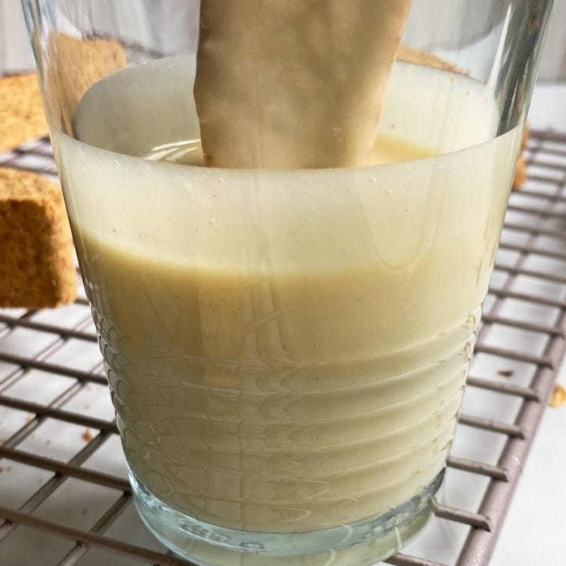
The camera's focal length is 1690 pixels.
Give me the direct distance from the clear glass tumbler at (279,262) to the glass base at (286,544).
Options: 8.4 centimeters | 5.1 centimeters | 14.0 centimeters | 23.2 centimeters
5.1 centimeters

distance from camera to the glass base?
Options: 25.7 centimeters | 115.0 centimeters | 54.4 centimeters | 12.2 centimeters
25.7 centimeters

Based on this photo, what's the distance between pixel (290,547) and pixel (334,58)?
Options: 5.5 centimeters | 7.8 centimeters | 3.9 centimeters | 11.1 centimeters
7.8 centimeters

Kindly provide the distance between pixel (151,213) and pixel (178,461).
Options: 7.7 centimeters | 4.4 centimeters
4.4 centimeters

